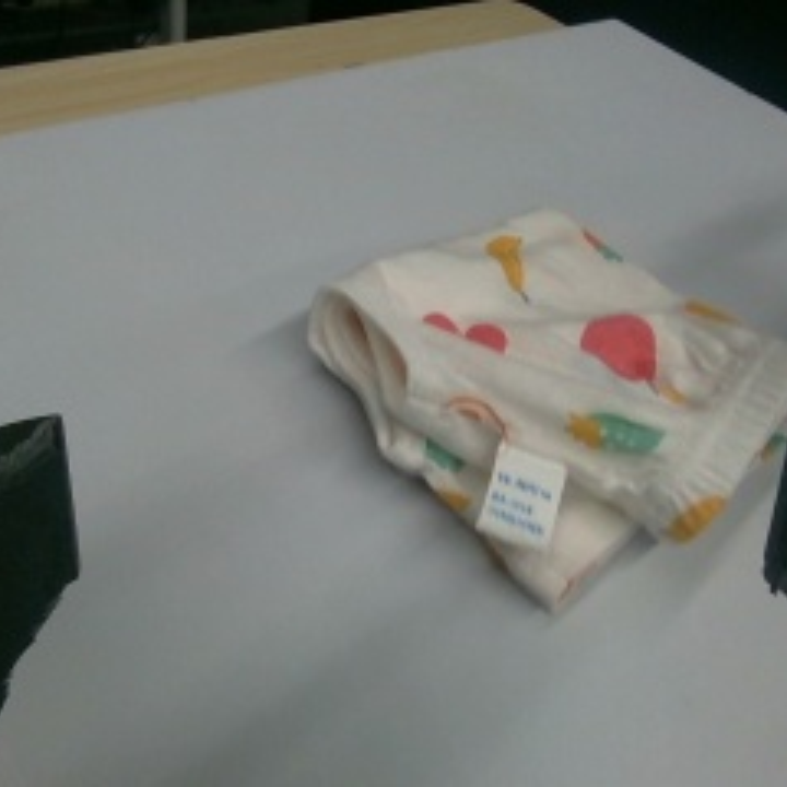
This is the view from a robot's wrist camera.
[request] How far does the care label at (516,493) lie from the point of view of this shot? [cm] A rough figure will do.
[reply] 20
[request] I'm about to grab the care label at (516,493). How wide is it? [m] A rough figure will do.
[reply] 0.02
